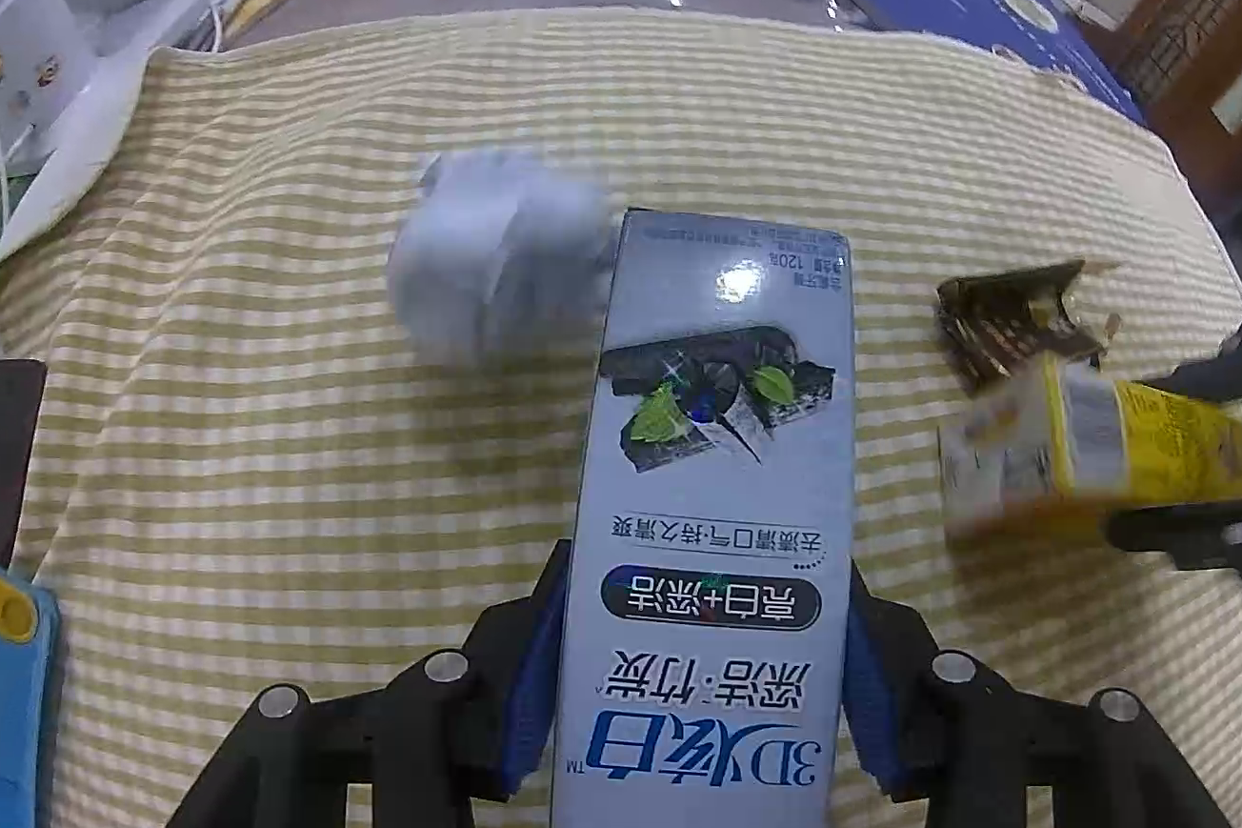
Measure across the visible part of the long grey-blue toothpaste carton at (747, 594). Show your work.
Physical span ~ 4.7 cm
Edges: (560, 580), (850, 603)
Span in pixels = sqrt((850 - 560)**2 + (603 - 580)**2) = 291 px
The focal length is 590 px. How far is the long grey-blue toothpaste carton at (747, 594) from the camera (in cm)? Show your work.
Distance = focal length * physical span / span in pixels = 590 * 4.7 / 291 = 9.5 cm
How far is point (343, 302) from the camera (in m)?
0.16
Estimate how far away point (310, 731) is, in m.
0.06
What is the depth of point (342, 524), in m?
0.14
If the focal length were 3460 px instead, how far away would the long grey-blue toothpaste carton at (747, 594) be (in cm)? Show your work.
Distance = focal length * physical span / span in pixels = 3460 * 4.7 / 291 = 55.9 cm
